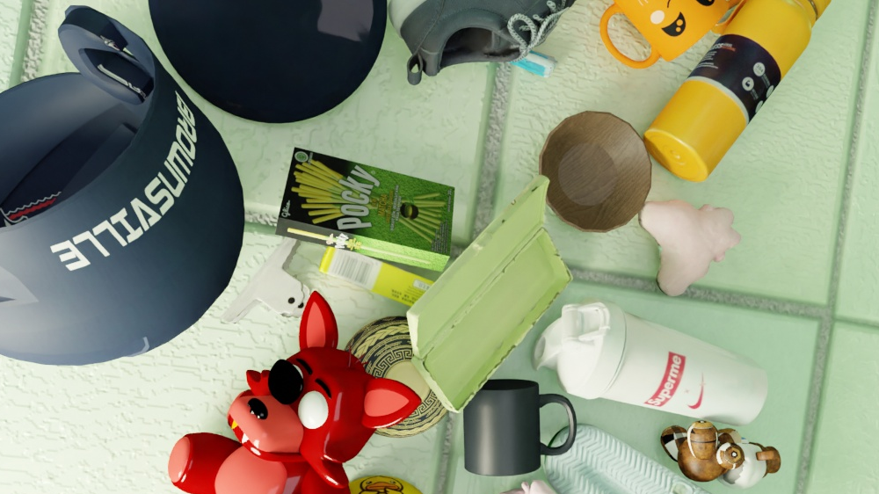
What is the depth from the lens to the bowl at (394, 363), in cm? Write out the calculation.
Edges: (368, 323), (418, 434)
Real size parallel to the image plane ≈ 11.0 cm
Size in pixels = √((418 − 368)² + (434 − 323)²) = 122 px
Focal length ≈ 810 px
Distance from the camera = focal length × real size ÷ size in pixels = 810 × 11.0 ÷ 122 = 73.0 cm
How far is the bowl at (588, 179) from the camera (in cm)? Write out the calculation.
Edges: (594, 111), (594, 232)
Real size parallel to the image plane ≈ 11.8 cm
Size in pixels = 232 − 111 = 121 px
Distance from the camera = focal length × real size ÷ size in pixels = 810 × 11.8 ÷ 121 = 79.0 cm
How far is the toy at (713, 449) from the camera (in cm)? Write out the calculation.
Edges: (661, 433), (779, 470)
Real size parallel to the image plane ≈ 12.4 cm
Size in pixels = √((779 − 661)² + (470 − 433)²) = 124 px
Distance from the camera = focal length × real size ÷ size in pixels = 810 × 12.4 ÷ 124 = 81.0 cm
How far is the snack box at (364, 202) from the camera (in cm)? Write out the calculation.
Edges: (284, 190), (451, 231)
Real size parallel to the image plane ≈ 15.3 cm
Size in pixels = √((451 − 284)² + (231 − 190)²) = 172 px
Distance from the camera = focal length × real size ÷ size in pixels = 810 × 15.3 ÷ 172 = 72.1 cm
